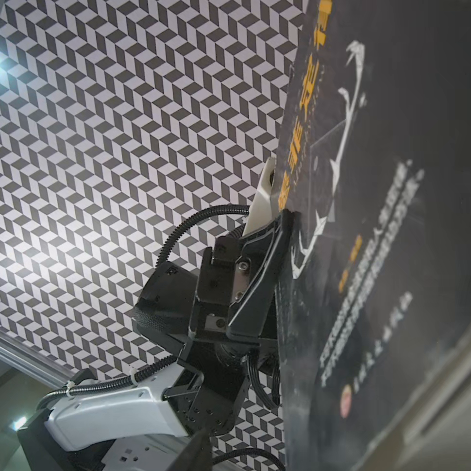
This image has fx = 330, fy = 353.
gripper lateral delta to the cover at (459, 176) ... 0.9 inches right
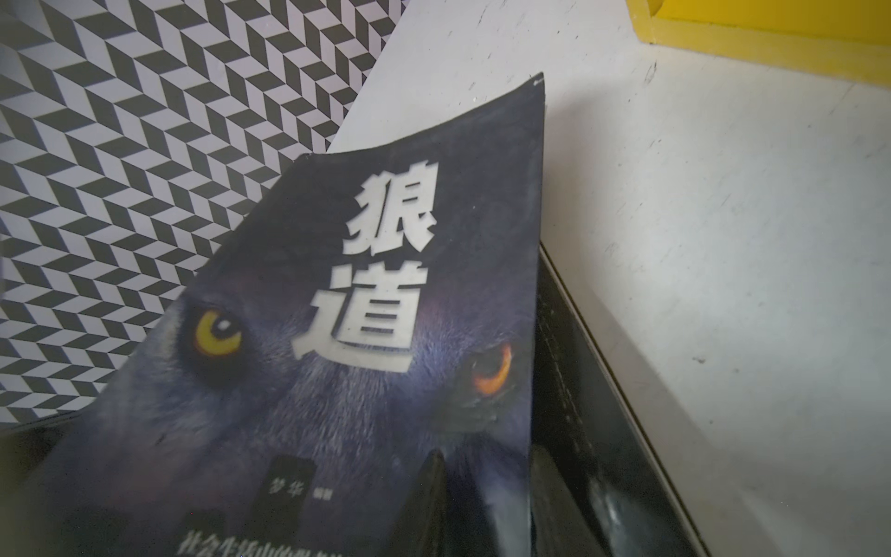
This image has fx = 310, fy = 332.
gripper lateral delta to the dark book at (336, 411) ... 1.8 inches left
